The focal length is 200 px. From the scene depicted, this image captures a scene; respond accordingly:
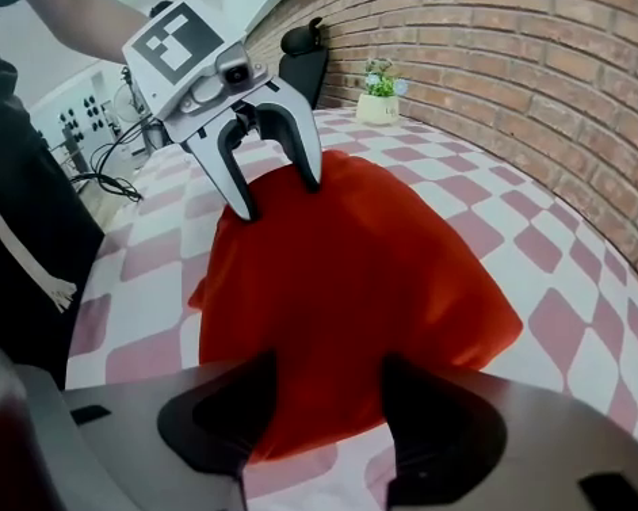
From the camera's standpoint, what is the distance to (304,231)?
0.16 metres

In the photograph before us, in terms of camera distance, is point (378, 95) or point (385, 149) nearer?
point (385, 149)

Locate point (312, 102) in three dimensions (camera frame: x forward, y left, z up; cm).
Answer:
(82.4, 3.7, 71.3)

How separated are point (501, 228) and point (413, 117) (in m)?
0.54

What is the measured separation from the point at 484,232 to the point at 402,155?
22.6 centimetres

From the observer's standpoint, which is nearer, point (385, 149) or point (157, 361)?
point (157, 361)

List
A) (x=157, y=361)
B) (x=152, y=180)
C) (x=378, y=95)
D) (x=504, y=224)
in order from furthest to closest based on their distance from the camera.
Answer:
1. (x=378, y=95)
2. (x=152, y=180)
3. (x=504, y=224)
4. (x=157, y=361)

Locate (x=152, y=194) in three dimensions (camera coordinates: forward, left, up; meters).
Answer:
(0.312, 0.307, 0.112)

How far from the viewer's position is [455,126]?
440 millimetres

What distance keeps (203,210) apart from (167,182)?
0.593 ft

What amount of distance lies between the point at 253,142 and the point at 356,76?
0.63m

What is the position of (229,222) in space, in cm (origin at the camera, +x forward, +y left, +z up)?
(18.3, 8.4, 3.1)

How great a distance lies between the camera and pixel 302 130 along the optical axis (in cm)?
16.7

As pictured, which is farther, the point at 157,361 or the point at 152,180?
the point at 152,180

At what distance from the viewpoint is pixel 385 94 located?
43.3 cm

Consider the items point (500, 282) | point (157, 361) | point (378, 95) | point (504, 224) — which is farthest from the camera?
point (378, 95)

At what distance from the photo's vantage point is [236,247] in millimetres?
159

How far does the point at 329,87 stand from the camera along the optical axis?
2.885 ft

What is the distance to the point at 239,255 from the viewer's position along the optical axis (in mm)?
152

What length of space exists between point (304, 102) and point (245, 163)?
0.23 m

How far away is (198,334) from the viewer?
0.473 feet

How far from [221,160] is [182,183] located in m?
0.24

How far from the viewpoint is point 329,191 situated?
181 millimetres
